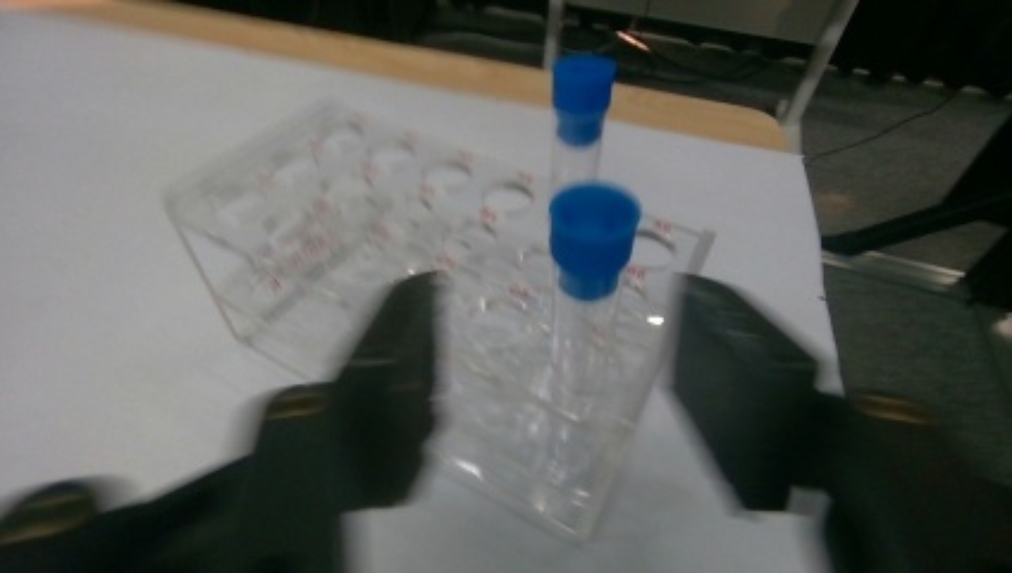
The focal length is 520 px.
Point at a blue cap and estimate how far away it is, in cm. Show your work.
Location: (595, 208)
Opposite edges: (595, 182), (595, 299)
Size in pixels = 299 - 182 = 117 px
Real size ≈ 2.3 cm
Distance from the camera = focal length * real size / size in pixels = 520 * 2.3 / 117 = 10.2 cm
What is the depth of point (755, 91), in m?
1.720
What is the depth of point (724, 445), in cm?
7.9
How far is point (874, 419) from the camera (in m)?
0.062
